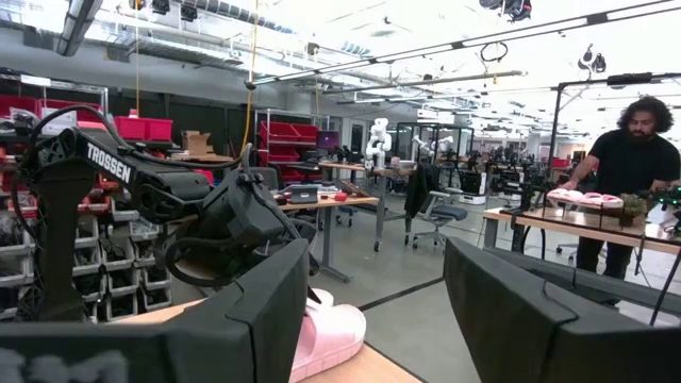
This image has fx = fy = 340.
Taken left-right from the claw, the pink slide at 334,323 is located 2.1 centimetres to the left.
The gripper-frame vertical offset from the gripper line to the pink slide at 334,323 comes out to 27.4 centimetres down.
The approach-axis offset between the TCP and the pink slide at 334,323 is 27.8 centimetres.
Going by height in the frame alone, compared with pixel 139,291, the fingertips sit higher.
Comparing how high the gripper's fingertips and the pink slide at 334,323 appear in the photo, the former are higher.
